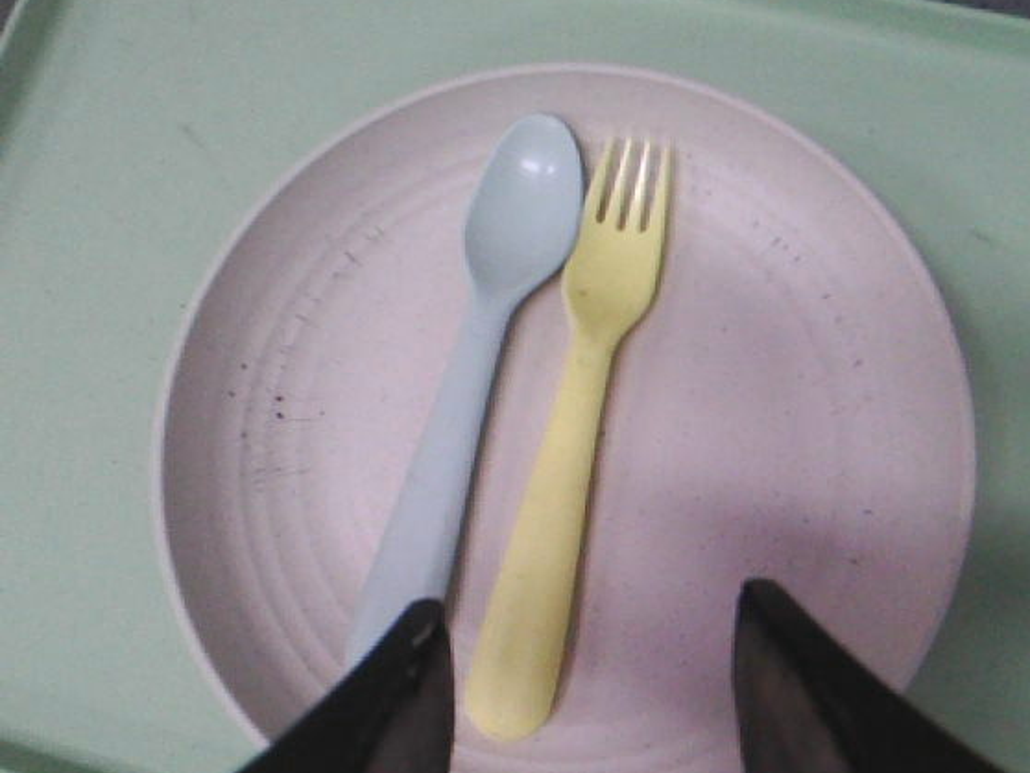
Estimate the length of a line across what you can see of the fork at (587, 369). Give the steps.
Physical size ≈ 16.8 cm
Edge pixels: (496, 736), (645, 140)
Size in the image = √((645 − 496)² + (736 − 140)²) = 614 px
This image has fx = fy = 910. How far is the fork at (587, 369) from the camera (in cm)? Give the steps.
Distance from the camera = focal length × physical size / size in the image = 910 × 16.8 / 614 = 24.9 cm
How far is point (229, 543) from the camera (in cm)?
23.1
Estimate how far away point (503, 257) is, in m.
0.26
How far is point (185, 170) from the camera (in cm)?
27.9
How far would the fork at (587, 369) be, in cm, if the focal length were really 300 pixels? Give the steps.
Distance from the camera = focal length × physical size / size in the image = 300 × 16.8 / 614 = 8.2 cm
